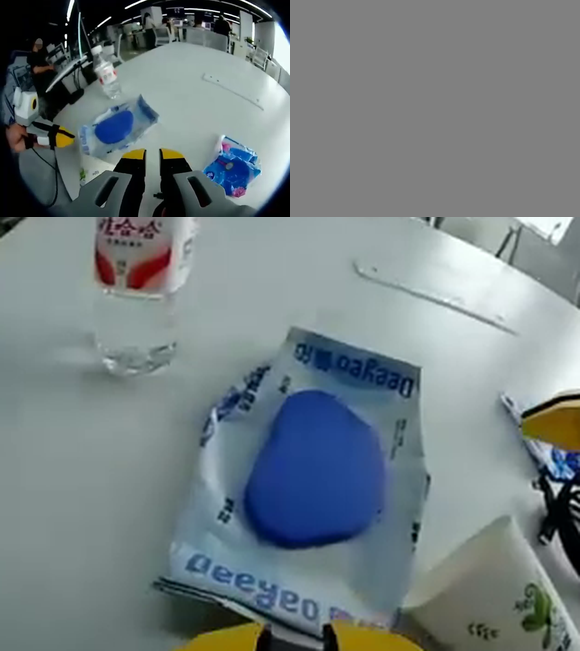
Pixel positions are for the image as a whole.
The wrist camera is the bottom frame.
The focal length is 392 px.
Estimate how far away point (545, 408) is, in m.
0.204
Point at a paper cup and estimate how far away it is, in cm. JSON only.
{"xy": [499, 613], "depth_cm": 13.4}
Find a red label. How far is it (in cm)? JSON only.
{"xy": [144, 245], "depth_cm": 16.0}
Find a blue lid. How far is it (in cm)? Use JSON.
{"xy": [314, 478], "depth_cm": 20.4}
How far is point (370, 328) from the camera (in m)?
0.360
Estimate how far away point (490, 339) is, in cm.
46.1
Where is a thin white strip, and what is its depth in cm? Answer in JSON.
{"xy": [435, 290], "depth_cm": 51.3}
